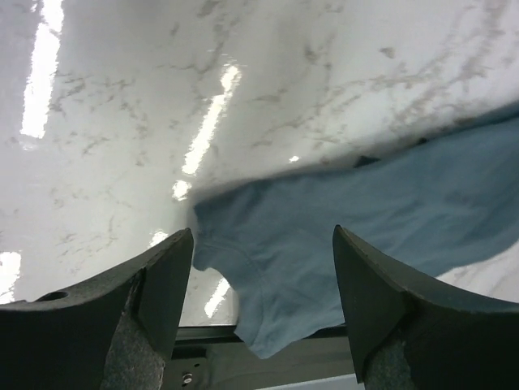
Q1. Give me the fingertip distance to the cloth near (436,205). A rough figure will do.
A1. 251 millimetres

